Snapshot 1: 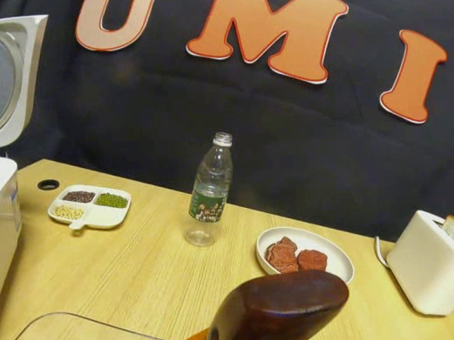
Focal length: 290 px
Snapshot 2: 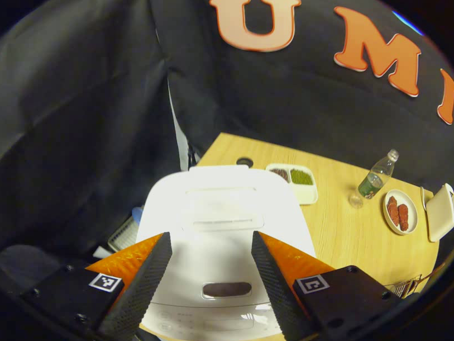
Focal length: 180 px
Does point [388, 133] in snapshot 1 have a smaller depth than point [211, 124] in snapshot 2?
yep
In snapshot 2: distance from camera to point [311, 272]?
8.3 cm
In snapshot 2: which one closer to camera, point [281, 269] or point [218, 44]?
point [281, 269]
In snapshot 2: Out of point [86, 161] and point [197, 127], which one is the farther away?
point [197, 127]
